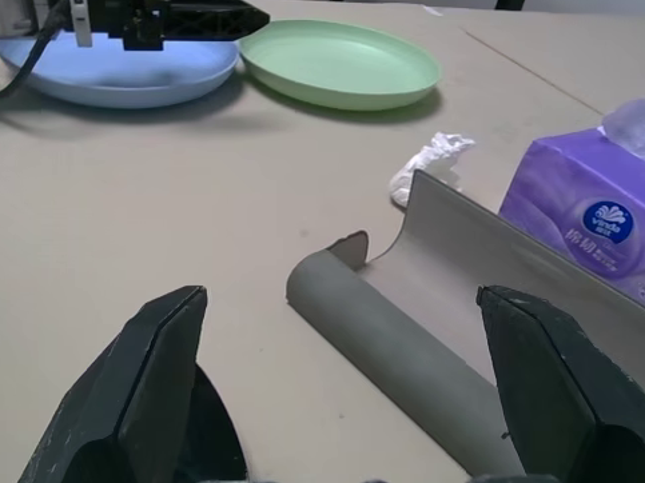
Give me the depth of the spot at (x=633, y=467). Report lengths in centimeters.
Roughly 7.6 cm
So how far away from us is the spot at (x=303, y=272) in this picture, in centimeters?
Roughly 24.4 cm
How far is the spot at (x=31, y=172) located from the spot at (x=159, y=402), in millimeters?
Roughly 265 mm
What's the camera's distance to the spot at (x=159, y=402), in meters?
Roughly 0.091 m
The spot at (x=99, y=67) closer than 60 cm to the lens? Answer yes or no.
Yes
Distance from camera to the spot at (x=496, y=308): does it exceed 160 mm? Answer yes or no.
No
